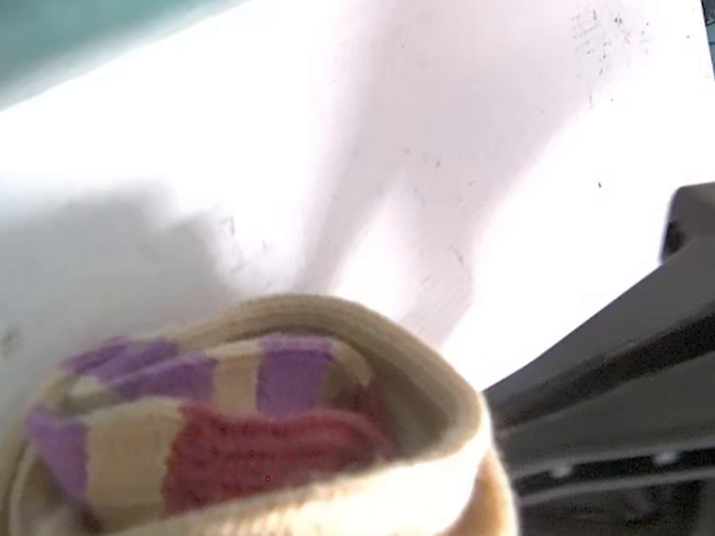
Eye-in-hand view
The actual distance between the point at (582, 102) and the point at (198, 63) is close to two hundred eighteen millimetres.
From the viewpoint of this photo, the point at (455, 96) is two hundred seven millimetres away.
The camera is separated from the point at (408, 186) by one hundred eighty millimetres.
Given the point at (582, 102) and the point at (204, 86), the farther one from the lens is the point at (582, 102).
